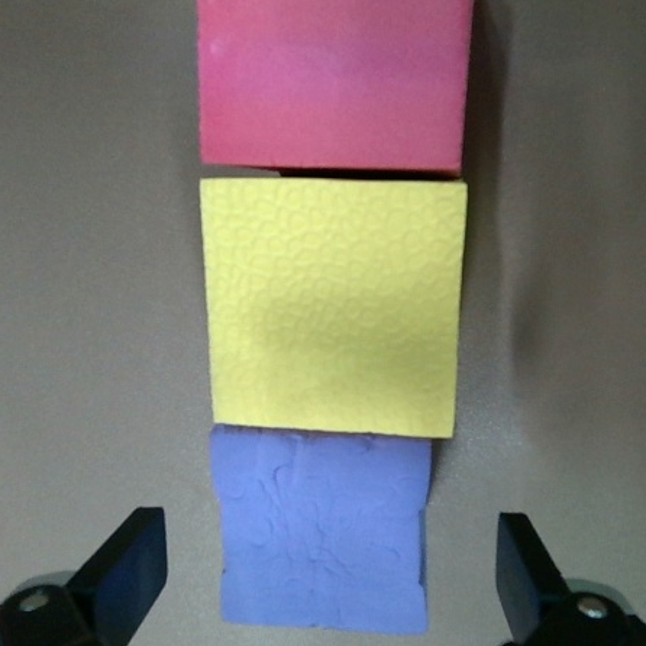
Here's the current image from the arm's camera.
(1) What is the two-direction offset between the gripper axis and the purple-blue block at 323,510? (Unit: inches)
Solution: The move is 0.0 in to the left and 0.7 in up.
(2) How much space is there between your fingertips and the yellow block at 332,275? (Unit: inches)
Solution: Distance is 3.3 in.
